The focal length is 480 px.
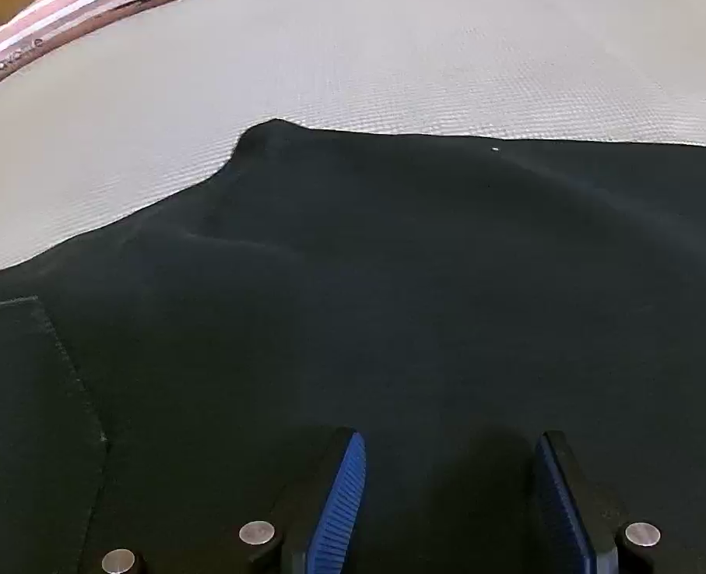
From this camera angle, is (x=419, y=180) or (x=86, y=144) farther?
(x=86, y=144)

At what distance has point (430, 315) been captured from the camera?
14.4 cm

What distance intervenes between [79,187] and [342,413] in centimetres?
20.8

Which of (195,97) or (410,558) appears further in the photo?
(195,97)

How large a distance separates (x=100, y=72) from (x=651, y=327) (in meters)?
0.399

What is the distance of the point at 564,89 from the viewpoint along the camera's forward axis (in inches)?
8.84

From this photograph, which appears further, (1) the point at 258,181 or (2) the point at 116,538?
(1) the point at 258,181

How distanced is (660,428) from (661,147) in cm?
13.6

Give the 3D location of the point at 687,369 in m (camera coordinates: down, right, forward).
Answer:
(0.025, 0.103, 0.121)

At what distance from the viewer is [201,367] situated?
0.475 ft

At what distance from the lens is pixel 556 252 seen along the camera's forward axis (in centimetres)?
14.9

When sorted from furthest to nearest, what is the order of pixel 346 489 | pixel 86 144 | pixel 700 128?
1. pixel 86 144
2. pixel 700 128
3. pixel 346 489

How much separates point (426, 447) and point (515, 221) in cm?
8.3

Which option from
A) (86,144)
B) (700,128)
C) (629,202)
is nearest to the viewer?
(629,202)

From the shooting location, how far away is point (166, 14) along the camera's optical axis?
14.06 inches

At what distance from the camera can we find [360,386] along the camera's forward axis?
0.446ft

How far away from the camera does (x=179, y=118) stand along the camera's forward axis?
25.2 cm

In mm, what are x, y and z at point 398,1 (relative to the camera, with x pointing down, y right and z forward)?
(-207, 23, 304)

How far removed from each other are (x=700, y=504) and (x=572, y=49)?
261 millimetres

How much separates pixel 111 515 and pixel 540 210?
178 mm

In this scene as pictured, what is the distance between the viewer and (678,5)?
29.5cm

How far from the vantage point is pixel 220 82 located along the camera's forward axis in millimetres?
267

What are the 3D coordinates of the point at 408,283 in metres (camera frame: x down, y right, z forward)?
(-0.001, 0.017, 0.151)
